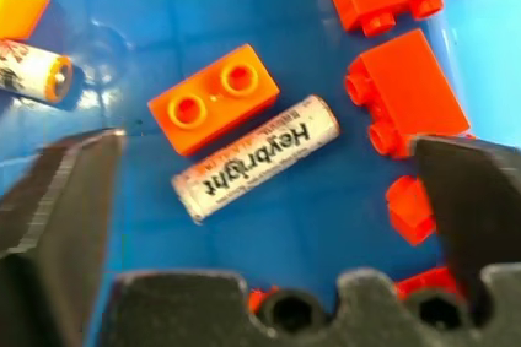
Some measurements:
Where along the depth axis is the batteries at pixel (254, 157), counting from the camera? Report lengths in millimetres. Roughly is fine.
129 millimetres
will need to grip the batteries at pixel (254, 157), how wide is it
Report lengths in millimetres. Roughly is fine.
13 millimetres
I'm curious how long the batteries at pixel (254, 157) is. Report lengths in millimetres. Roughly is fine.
47 millimetres
